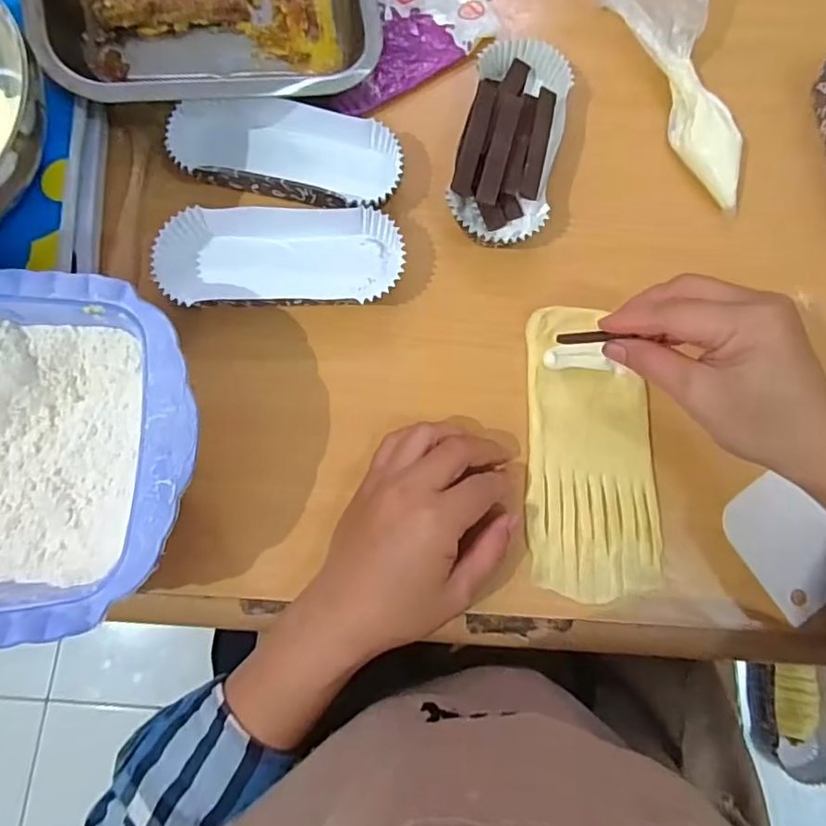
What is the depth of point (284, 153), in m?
0.37
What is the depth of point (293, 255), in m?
0.35
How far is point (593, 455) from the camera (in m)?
0.34
